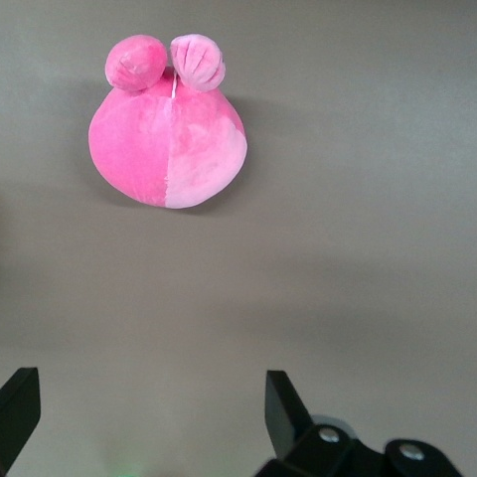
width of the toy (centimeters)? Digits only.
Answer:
16.9
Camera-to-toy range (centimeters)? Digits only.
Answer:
38.4
